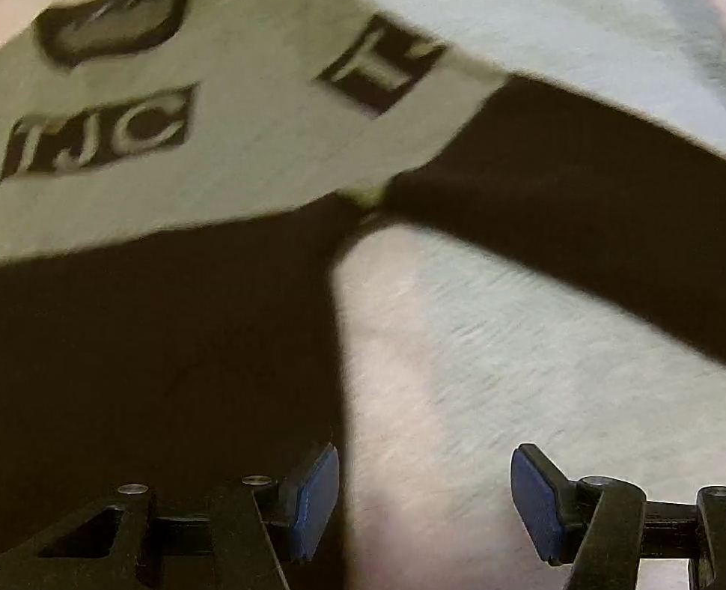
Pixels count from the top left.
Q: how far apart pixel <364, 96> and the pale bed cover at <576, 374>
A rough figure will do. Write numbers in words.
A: one hundred eighty-three millimetres
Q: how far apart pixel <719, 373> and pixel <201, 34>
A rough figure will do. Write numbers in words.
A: three hundred sixty-seven millimetres
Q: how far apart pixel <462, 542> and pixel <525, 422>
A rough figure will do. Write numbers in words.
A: fifty-seven millimetres
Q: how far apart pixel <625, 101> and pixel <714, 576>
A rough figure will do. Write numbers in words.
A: two hundred eighty-four millimetres
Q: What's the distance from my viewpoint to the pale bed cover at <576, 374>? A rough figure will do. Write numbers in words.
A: two hundred twenty-five millimetres
